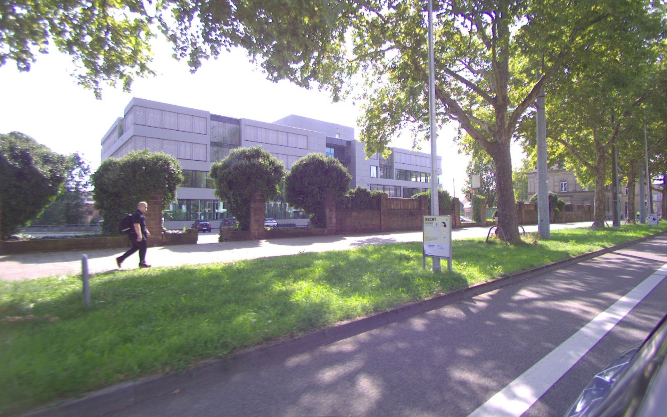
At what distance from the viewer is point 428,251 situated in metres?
7.57

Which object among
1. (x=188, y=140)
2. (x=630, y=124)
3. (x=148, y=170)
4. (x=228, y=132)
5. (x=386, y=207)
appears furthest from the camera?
(x=228, y=132)

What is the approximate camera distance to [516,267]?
775 cm

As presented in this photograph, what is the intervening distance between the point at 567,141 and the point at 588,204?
37674 millimetres

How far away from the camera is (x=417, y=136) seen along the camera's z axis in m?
22.5

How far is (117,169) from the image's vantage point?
13.1m

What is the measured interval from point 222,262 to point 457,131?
18131mm

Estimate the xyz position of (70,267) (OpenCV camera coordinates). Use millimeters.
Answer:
(-6182, 1453, 8241)

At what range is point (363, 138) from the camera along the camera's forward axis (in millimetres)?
23238

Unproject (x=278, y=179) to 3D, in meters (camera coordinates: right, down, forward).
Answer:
(-2.62, -1.24, 17.94)

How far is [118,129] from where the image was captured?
2062 inches

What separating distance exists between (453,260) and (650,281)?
3852mm

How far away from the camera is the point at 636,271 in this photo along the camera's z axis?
27.3 ft

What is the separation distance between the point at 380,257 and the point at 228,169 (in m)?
10.0

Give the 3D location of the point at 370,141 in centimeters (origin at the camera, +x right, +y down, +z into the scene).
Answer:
(275, -400, 2289)

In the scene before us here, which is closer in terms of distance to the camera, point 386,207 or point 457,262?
point 457,262

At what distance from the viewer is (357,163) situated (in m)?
69.7

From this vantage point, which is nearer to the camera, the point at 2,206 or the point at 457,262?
the point at 457,262

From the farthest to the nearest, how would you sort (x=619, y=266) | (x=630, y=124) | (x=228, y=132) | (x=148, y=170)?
(x=228, y=132)
(x=630, y=124)
(x=148, y=170)
(x=619, y=266)

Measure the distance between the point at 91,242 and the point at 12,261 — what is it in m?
3.25

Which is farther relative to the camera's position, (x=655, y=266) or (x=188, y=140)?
(x=188, y=140)

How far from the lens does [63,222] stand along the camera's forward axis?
1962 inches

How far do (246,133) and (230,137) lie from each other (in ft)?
8.55
